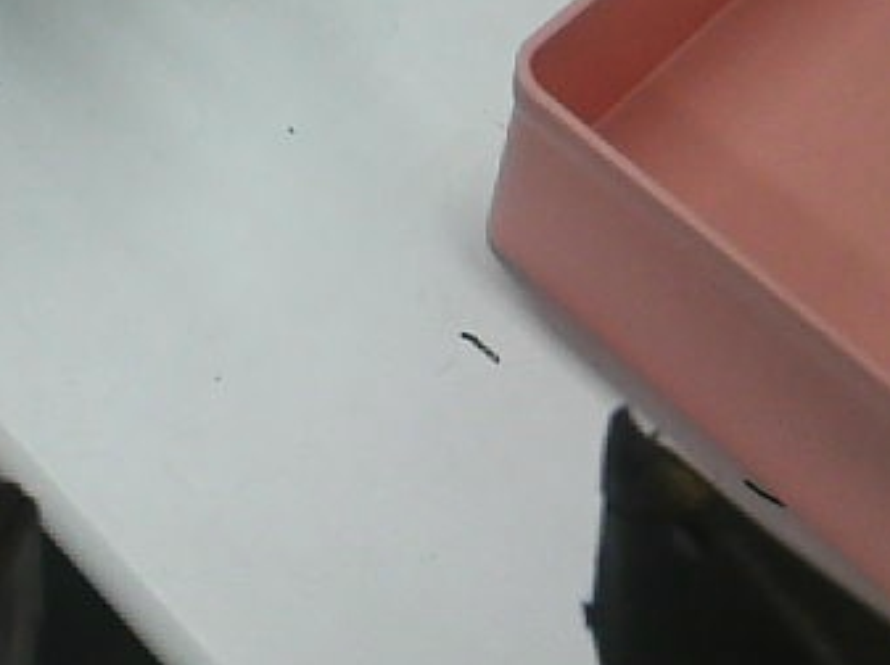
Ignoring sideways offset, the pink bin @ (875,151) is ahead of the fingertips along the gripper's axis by thirty-five centimetres.
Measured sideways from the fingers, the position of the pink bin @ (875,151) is twenty-one centimetres to the right.
